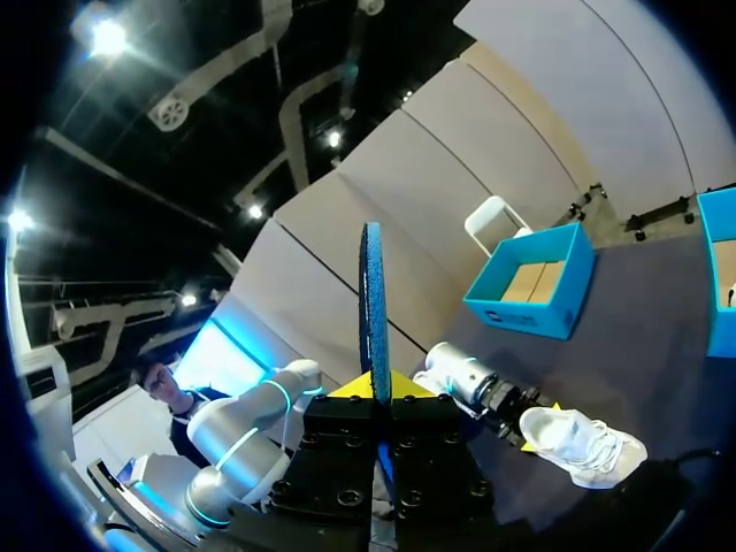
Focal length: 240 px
the spot at (237,400) camera range (metres): 0.37
depth at the spot at (359,188) (metres): 1.93
spatial distance the spot at (237,400) to the spot at (298,184) (metres): 5.47
the spot at (429,332) distance from lens (metres): 1.86
real distance the spot at (359,188) to the spot at (353,255) (metres): 0.63
closer: the spot at (298,184) or the spot at (353,255): spot at (353,255)
the spot at (335,286) depth (metres): 1.67
